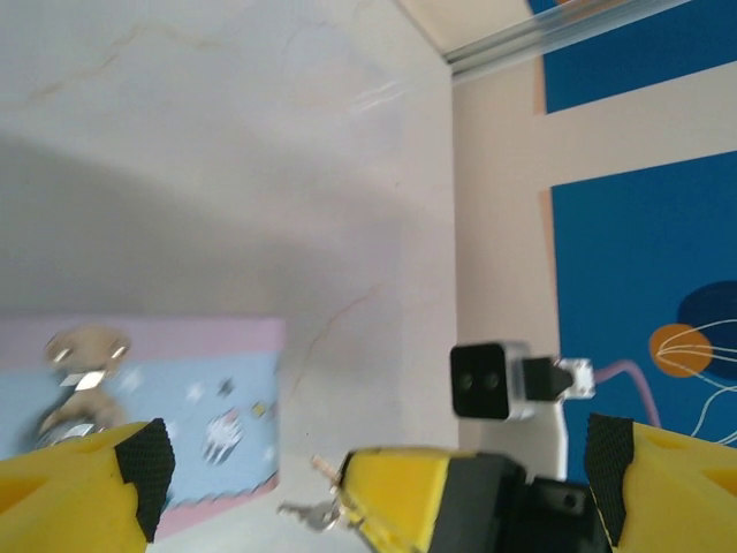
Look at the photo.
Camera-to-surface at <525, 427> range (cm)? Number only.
23.5

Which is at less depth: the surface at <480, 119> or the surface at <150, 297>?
surface at <150, 297>

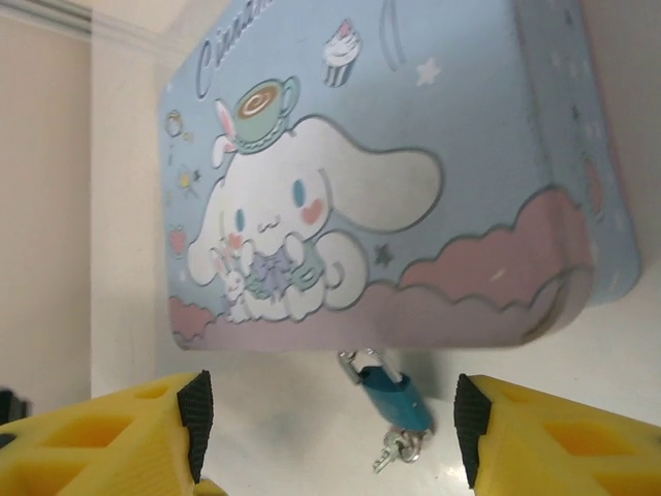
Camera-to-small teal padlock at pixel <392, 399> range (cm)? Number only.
15.9

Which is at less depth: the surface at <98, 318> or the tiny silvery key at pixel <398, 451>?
tiny silvery key at pixel <398, 451>

